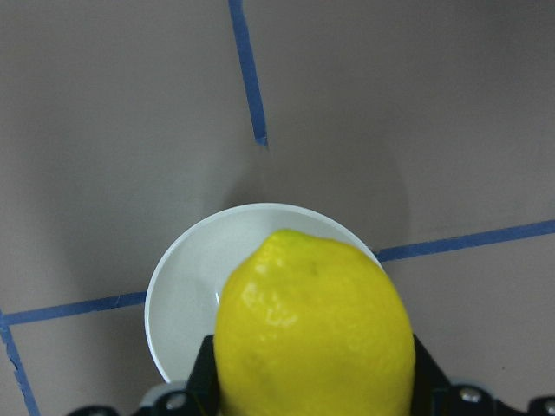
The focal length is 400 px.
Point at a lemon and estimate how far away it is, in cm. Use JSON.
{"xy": [315, 341], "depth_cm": 10.7}
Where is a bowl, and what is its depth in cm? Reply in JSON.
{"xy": [192, 272], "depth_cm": 28.4}
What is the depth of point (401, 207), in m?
0.30
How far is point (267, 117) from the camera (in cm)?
28.7
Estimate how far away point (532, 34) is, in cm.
26.7
